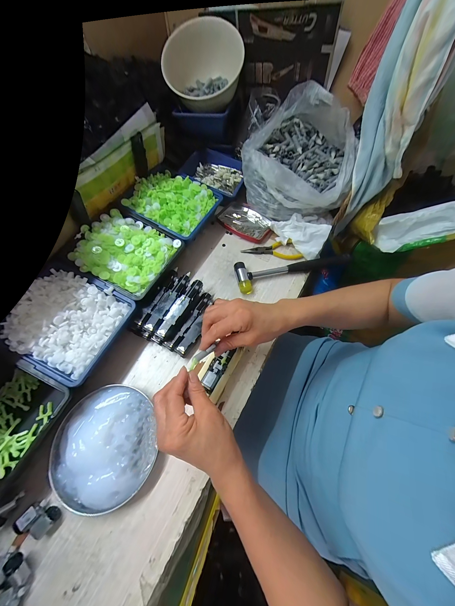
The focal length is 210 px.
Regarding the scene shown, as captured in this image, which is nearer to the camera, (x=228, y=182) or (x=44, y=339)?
(x=44, y=339)

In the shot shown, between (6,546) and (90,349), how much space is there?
24.5cm

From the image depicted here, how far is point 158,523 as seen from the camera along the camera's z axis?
26.0 centimetres

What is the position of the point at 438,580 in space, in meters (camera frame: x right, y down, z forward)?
(0.125, 0.165, 0.123)

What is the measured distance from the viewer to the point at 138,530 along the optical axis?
0.257 meters

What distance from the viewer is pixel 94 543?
0.843 feet

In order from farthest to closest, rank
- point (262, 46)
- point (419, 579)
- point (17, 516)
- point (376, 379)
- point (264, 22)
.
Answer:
1. point (262, 46)
2. point (264, 22)
3. point (17, 516)
4. point (376, 379)
5. point (419, 579)

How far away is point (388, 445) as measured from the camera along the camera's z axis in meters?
0.190

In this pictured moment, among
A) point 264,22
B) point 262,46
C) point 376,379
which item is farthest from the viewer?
point 262,46

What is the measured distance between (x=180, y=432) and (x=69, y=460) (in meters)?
0.201

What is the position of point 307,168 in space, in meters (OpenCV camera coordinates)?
(0.177, -0.299, 0.460)

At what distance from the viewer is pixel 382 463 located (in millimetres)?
186

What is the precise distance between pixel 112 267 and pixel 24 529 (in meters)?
0.353

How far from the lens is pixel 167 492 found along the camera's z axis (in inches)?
10.89

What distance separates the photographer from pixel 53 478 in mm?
272

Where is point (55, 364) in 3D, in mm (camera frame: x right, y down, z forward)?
(-244, 88, 294)

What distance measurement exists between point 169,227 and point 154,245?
59 mm

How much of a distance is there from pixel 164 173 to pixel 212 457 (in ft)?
1.649

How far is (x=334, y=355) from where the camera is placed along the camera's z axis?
402 mm

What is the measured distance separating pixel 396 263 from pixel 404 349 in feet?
1.125

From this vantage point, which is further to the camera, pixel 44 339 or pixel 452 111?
pixel 452 111

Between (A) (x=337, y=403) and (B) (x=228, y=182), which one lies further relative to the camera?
(B) (x=228, y=182)

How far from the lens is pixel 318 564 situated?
207 mm
